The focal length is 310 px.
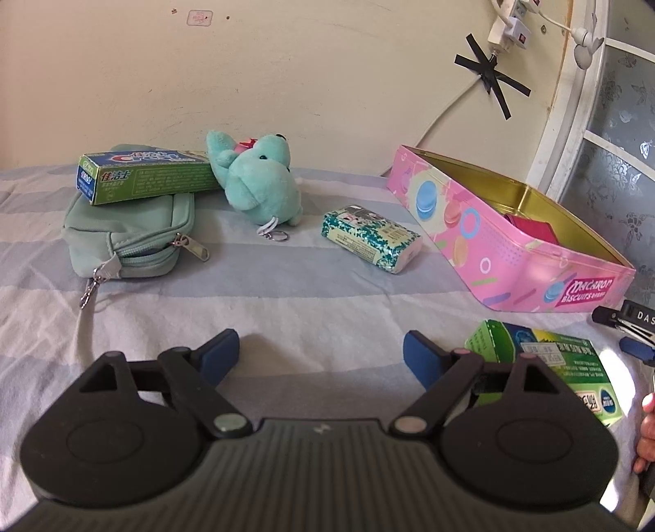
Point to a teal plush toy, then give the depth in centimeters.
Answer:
[262, 180], 23.1 centimeters

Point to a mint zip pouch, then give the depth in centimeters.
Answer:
(131, 233), 16.5 centimeters

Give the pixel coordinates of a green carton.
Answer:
[547, 357]

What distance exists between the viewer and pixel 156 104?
1.115 ft

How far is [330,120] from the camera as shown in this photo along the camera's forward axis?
0.431m

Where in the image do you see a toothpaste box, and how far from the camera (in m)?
(147, 175), 0.215 m

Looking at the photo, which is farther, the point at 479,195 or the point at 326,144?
the point at 479,195

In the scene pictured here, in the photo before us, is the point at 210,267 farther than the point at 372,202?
No

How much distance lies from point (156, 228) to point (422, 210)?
0.926 feet

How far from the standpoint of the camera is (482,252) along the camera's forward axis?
0.234m

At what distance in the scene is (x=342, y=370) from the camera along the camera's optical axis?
0.513ft

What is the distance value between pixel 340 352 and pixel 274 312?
47 mm

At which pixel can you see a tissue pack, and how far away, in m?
[372,240], 0.238 m

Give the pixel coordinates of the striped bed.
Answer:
(286, 295)

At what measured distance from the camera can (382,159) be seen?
1.616 feet

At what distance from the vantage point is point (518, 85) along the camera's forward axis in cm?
45.5

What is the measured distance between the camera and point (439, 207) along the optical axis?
0.998 ft

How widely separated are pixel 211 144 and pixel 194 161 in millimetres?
23

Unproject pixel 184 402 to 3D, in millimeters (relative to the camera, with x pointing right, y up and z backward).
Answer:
(-35, -35, -67)

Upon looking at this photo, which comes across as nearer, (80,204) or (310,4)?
(80,204)

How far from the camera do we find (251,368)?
0.478ft

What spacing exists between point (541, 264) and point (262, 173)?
239mm

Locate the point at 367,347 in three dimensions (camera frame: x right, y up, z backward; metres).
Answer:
(0.028, -0.049, -0.174)
